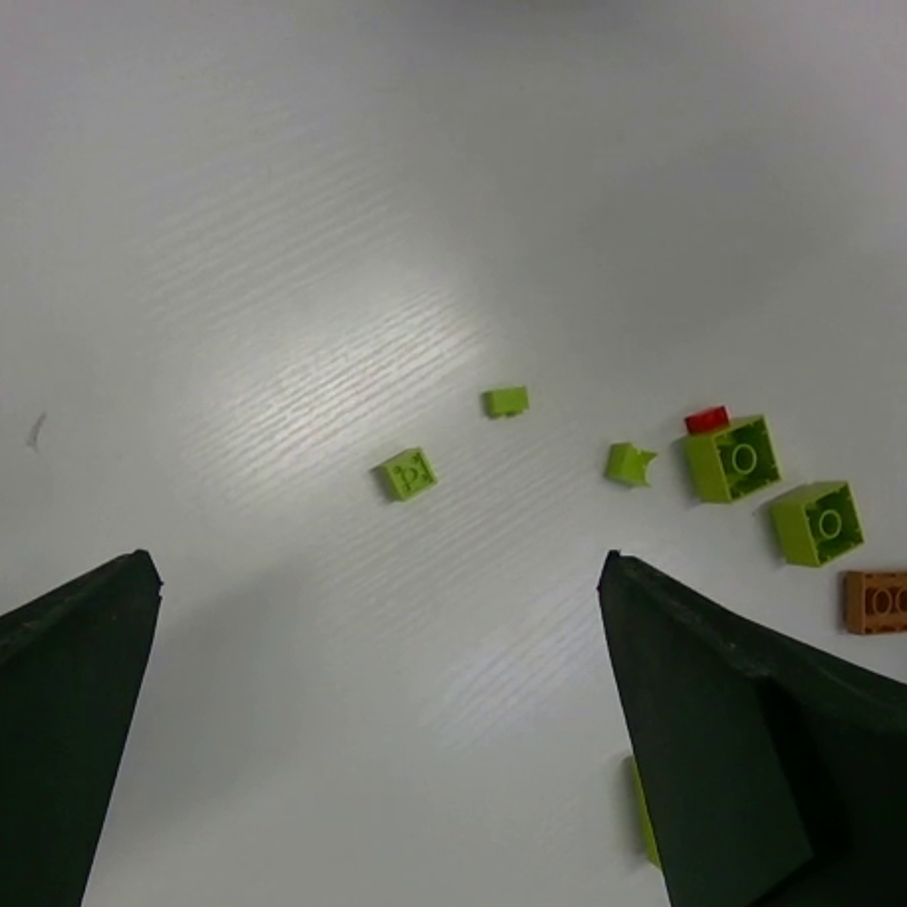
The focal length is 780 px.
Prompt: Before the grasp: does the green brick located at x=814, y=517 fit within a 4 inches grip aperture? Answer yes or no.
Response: yes

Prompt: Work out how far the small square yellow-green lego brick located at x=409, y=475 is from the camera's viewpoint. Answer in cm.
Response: About 30.2 centimetres from the camera.

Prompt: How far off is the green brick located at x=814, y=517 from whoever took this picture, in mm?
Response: About 361 millimetres from the camera.

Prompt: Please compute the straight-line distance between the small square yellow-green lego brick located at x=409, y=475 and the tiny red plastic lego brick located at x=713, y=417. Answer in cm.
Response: ~15.2 centimetres

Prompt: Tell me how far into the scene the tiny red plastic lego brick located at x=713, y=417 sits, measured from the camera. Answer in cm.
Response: 35.6 centimetres, roughly.

